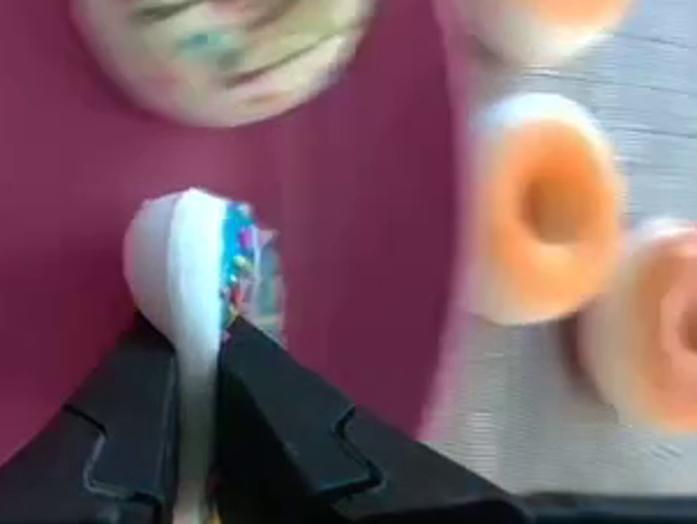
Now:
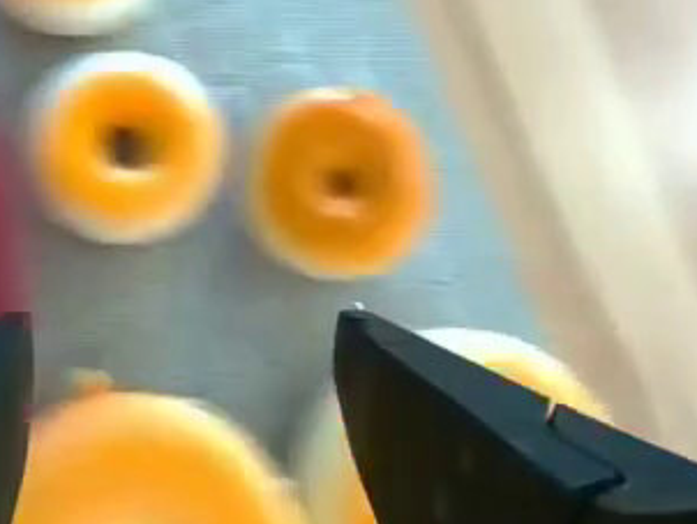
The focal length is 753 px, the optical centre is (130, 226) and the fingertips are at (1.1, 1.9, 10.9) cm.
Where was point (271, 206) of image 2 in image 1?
[631, 332]
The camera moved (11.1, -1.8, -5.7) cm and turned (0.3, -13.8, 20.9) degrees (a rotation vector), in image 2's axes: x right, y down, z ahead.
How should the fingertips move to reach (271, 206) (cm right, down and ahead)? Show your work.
Match in image 1: (631, 332)
Lens distortion: small
Corrected for the turn = (631, 332) rotated by (-0.3, 13.8, -20.9) degrees = (954, 94)
Parallax in x = 954 − 271 = 683 px
Pixels from centre = 954 − 130 = 824 px
Depth = (focal length × move right − pixels from centre × move ahead) ÷ parallax = (753 × 11.1 − 824 × (-5.7)) ÷ 683 = (8358.3 − (-4696.8)) ÷ 683 = 13055.1 ÷ 683 = 19.1 cm
Right of the camera = (x − centre x) × depth ÷ focal length = (271 − 130) × 19.1 ÷ 753 = 3.6 cm
Down from the camera = (y − centre y) × depth ÷ focal length = (206 − 226) × 19.1 ÷ 753 = -0.5 cm
Offset = (right, down, depth) − fingertips = (3.6, -0.5, 19.1) − (1.1, 1.9, 10.9) = (2.5, -2.4, 8.2) cm
Is that point where the fingertips would close? no
